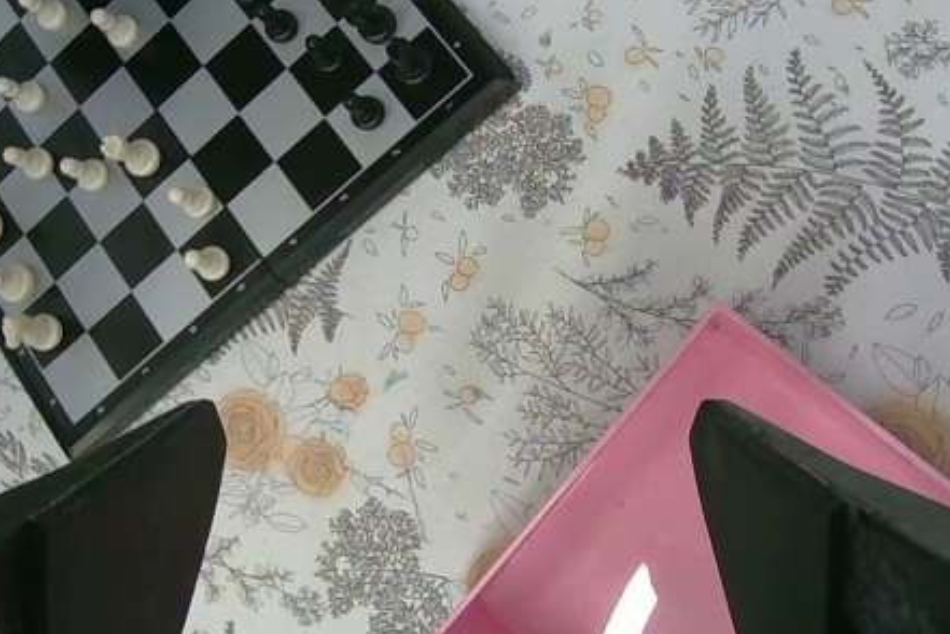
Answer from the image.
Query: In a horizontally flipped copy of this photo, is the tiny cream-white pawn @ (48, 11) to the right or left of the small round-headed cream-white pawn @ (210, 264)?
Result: right
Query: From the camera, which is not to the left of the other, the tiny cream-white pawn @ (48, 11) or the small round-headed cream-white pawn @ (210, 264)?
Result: the small round-headed cream-white pawn
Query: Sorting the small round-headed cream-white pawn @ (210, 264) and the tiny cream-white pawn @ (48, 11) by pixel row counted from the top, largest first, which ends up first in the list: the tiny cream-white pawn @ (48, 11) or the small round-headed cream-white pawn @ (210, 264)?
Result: the small round-headed cream-white pawn
